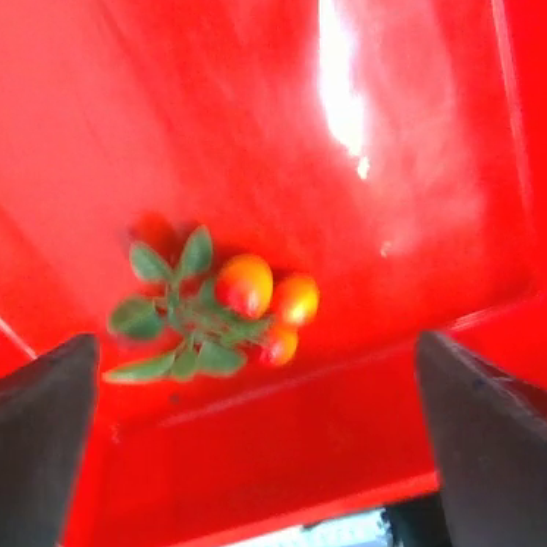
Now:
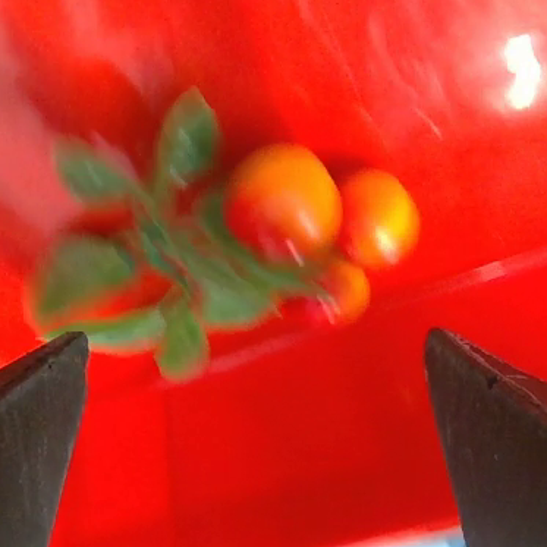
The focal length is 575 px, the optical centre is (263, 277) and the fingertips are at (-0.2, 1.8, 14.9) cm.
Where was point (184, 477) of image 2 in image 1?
[183, 475]
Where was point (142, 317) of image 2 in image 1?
[163, 359]
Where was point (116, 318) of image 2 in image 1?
[148, 360]
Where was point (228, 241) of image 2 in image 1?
[216, 311]
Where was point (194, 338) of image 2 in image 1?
[192, 373]
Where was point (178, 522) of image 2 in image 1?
[177, 505]
